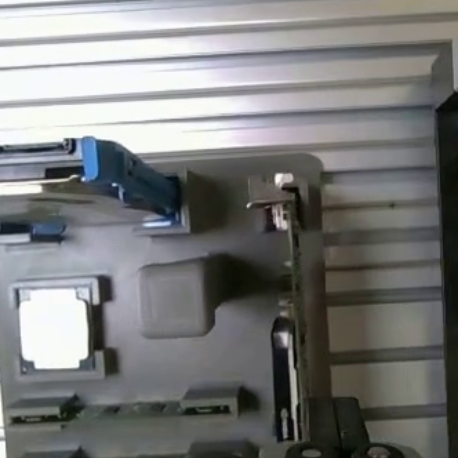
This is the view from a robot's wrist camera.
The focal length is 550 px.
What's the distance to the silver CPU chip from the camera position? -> About 0.342 metres
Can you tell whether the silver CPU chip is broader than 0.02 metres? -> Yes
